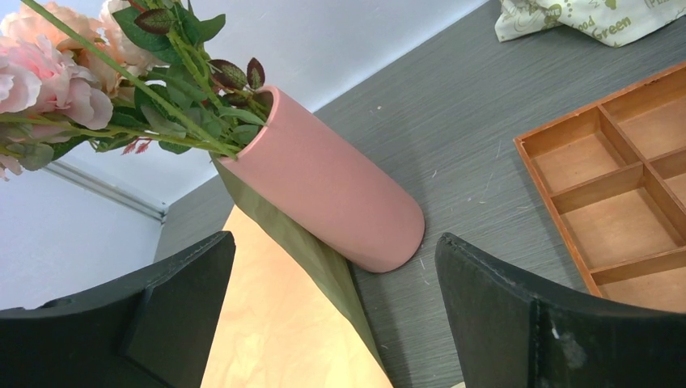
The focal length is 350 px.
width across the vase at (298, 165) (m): 0.10
